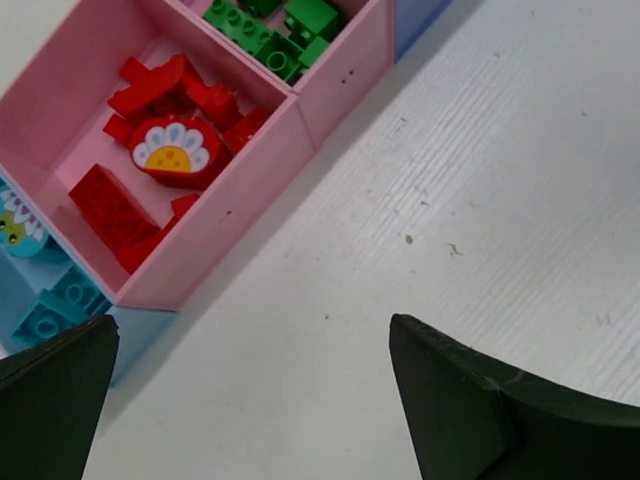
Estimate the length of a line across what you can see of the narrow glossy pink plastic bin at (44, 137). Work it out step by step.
True size ≈ 17.5 cm
Opposite edges: (40, 53), (242, 231)
Size in pixels = √((242 - 40)² + (231 - 53)²) = 269 px
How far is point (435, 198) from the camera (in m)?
0.284
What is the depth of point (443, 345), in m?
0.111
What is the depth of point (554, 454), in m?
0.064
